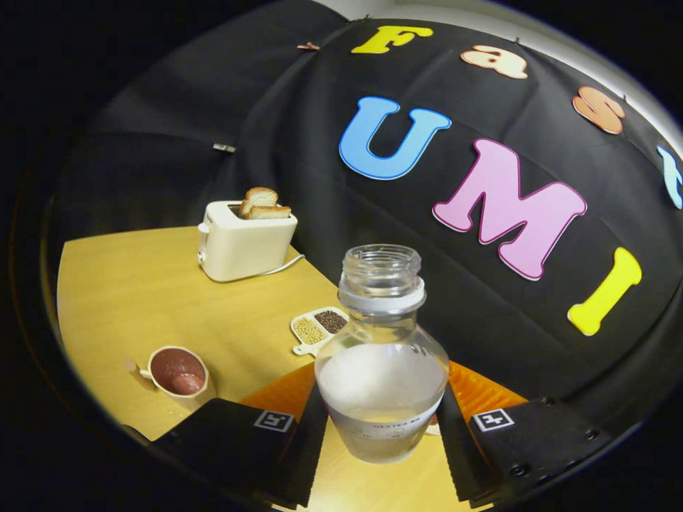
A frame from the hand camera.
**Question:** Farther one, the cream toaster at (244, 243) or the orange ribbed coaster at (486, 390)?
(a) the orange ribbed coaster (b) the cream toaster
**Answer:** (b)

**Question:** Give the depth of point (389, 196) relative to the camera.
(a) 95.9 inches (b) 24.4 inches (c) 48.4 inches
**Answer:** (b)

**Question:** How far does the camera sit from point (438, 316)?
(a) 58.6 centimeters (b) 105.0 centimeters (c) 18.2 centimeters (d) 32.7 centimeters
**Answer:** (a)

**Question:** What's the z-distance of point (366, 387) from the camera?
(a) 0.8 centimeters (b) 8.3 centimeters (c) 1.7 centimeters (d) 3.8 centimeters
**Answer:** (b)

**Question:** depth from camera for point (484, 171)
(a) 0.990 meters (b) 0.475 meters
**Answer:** (b)

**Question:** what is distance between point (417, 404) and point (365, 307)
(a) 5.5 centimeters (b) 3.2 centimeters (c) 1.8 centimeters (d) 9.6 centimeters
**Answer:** (a)

